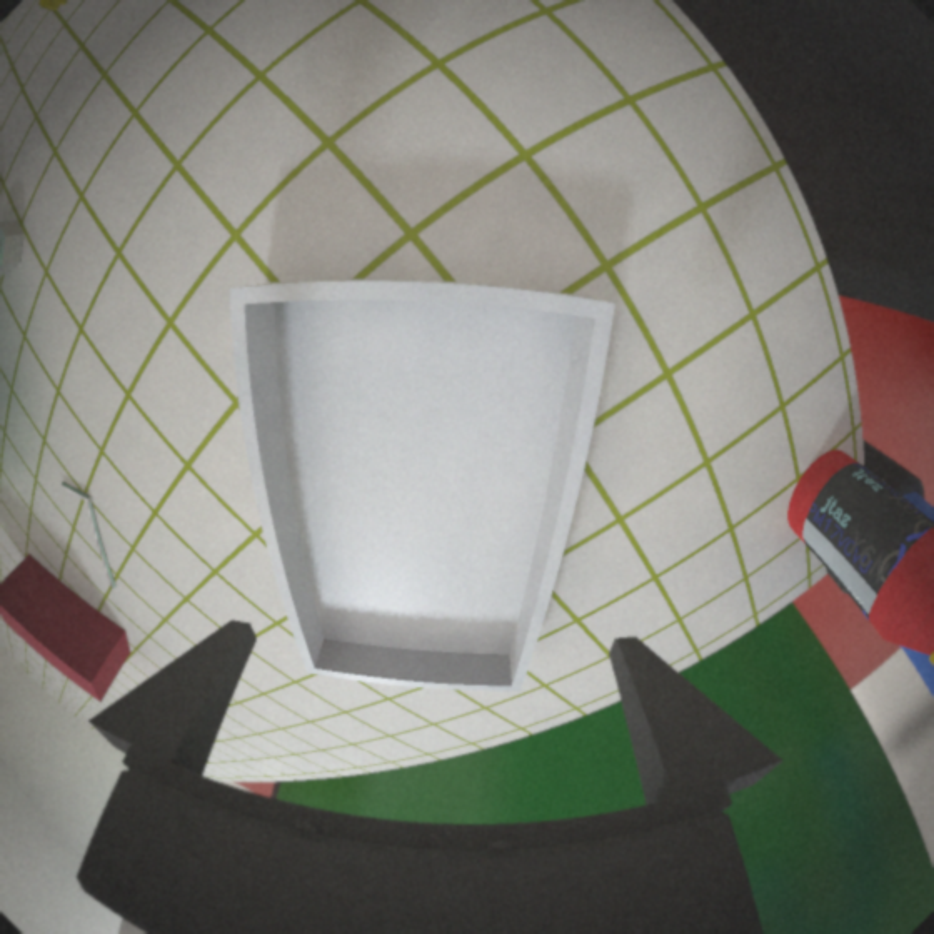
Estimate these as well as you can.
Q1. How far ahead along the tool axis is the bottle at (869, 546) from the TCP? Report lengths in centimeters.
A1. 0.8 centimeters

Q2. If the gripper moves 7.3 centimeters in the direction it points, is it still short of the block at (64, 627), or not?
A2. Nope

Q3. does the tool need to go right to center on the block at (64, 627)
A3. Nope

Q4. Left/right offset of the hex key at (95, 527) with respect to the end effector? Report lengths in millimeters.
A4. 210 millimeters to the left

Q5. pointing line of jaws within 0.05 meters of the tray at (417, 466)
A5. Yep

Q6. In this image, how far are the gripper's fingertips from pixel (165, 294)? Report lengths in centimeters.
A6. 15.7 centimeters

